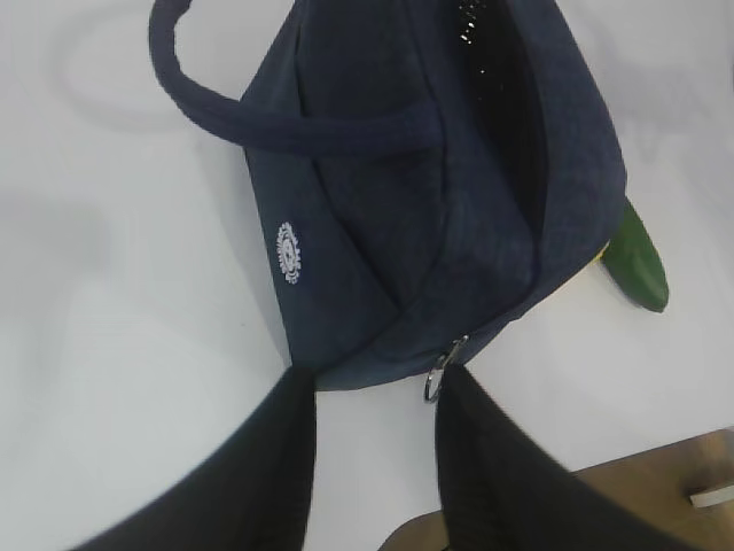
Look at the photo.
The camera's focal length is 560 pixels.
Am I right that the dark navy fabric lunch bag seen at [413, 195] is closer to the camera than point [202, 177], or not? Format: JSON
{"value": true}

Kindly provide the distance between point [202, 177] and the dark navy fabric lunch bag seen at [413, 195]. In centimetres, please. Format: JSON
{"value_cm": 20.7}

Please tell me the depth of point [276, 150] as seen from the camera. In centimetres, please. Format: JSON
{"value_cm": 21.3}

What's the camera depth reading for point [729, 347]? In centimetres, please. Format: JSON
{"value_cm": 50.5}

Can you estimate how far point [181, 264] is from point [729, 347]? In centimetres, please. Format: JSON
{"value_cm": 46.9}

nearer the camera? point [95, 467] or point [135, 126]
Format: JSON
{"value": "point [95, 467]"}

Guess how far point [224, 194] is from the lens. In centimetres, please. Format: JSON
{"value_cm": 37.8}

Based on this photo, what's the distance between point [135, 126] and point [276, 150]? In centimetres, please. Format: JSON
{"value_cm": 20.6}

